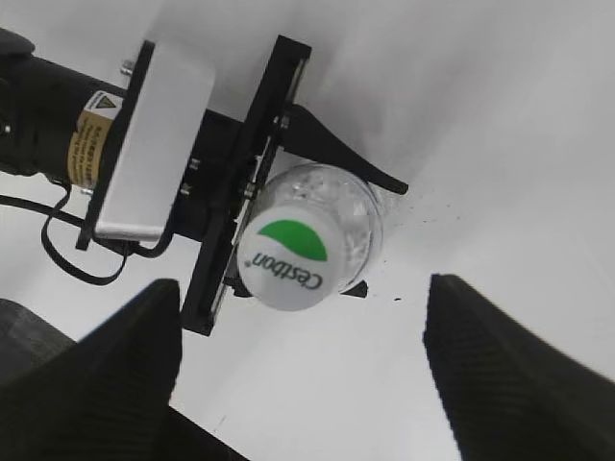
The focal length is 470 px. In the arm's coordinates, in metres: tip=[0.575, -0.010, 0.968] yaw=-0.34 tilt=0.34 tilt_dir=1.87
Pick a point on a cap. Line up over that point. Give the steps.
Cap: at (284, 260)
Where the gripper would land: (314, 293)
Offset right in the image ≈ -0.008 m
Offset up in the image ≈ 0.009 m
Image right, in the arm's axes = (cos(yaw), sin(yaw)) = (cos(-0.34), sin(-0.34)) = (0.943, -0.333)
Image up, in the arm's axes = (-sin(yaw), cos(yaw)) = (0.333, 0.943)
Move = offset right × image right + offset up × image up = -0.008 × (0.943, -0.333) + 0.009 × (0.333, 0.943) = (-0.005, 0.011) m
Goal = tip + move = (0.575, -0.010) + (-0.005, 0.011) = (0.570, 0.001) m
Length of the move = √((-0.005)² + 0.011²) = 0.012 m
Lined up already (within 0.02 m)? 0.012 < 0.02, so yes
